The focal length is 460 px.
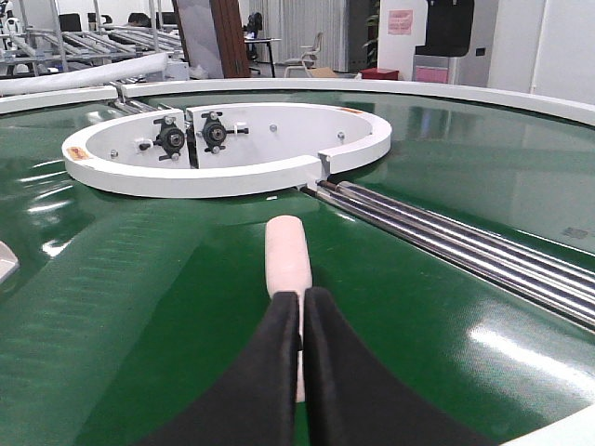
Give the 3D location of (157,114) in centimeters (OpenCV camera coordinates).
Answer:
(-33.4, -22.1, 108.6)

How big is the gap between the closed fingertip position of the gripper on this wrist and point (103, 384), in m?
0.286

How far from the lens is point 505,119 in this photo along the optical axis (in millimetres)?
1173

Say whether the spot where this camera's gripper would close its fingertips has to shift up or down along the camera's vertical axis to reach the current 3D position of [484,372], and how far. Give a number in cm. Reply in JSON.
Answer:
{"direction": "down", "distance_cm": 9.3}

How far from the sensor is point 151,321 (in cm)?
41.4

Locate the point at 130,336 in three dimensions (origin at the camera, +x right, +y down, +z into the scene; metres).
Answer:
(-0.144, 0.109, 0.394)

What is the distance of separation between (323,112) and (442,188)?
497mm

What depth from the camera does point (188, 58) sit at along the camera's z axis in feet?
7.849

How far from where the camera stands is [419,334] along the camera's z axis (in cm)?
39.0

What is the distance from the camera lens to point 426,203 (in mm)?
665

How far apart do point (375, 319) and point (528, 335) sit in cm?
12.5

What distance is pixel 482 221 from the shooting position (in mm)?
605

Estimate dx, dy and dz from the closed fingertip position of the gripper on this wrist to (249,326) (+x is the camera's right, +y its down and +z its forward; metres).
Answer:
(-0.044, 0.074, 0.283)

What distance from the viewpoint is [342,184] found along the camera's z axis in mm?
733

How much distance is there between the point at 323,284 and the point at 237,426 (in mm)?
404

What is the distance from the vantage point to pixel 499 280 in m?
0.467

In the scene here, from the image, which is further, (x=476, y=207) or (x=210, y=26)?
(x=210, y=26)

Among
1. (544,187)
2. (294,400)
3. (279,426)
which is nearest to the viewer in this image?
(279,426)

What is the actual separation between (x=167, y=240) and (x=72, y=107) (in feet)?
3.440

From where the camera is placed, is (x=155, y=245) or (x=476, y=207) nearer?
(x=155, y=245)

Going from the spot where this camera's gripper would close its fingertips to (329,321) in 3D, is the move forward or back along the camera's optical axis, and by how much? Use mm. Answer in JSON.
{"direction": "back", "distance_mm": 22}

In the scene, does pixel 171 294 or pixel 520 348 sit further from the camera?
pixel 171 294

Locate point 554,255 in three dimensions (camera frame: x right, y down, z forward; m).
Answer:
(0.284, 0.052, 0.518)

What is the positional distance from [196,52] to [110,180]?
5.852ft

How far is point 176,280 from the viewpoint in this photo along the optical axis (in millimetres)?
478

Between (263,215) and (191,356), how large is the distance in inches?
10.98

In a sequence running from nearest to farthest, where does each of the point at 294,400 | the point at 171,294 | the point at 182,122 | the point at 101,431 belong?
the point at 294,400 → the point at 101,431 → the point at 171,294 → the point at 182,122
